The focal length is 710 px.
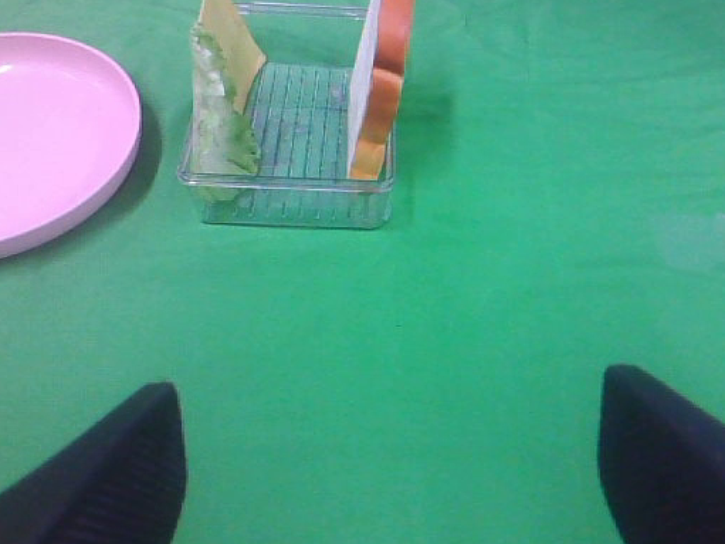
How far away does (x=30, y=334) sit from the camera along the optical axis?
0.41 metres

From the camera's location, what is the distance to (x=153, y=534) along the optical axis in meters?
0.11

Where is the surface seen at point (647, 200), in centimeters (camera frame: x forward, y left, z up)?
(48.8, -19.8, 4.9)

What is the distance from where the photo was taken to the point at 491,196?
0.49m

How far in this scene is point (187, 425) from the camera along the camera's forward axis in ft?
1.24

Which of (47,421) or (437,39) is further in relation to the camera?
(437,39)

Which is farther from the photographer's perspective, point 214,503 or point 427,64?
point 427,64

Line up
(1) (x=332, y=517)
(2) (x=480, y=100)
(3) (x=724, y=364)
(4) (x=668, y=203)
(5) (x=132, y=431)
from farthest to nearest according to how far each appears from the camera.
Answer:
(2) (x=480, y=100) → (4) (x=668, y=203) → (3) (x=724, y=364) → (1) (x=332, y=517) → (5) (x=132, y=431)

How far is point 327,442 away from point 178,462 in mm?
264

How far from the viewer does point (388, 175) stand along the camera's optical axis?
454 mm

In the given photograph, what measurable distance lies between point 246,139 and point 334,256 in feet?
0.32

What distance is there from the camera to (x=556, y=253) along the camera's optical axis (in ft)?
1.50

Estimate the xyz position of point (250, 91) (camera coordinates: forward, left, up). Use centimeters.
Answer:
(54.5, 8.6, 13.9)

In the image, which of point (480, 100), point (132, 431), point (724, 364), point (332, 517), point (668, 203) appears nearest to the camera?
point (132, 431)

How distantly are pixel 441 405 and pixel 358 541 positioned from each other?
0.274 ft

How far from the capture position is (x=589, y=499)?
361mm

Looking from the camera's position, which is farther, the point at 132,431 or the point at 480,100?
the point at 480,100

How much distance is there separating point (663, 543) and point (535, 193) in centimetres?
40.7

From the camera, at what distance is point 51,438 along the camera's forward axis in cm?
37.4

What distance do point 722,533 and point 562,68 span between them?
0.55 metres

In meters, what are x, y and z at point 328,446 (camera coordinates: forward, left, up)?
(0.374, 0.018, -0.090)

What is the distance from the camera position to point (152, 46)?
57.7 centimetres

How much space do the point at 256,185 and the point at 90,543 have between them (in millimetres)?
361
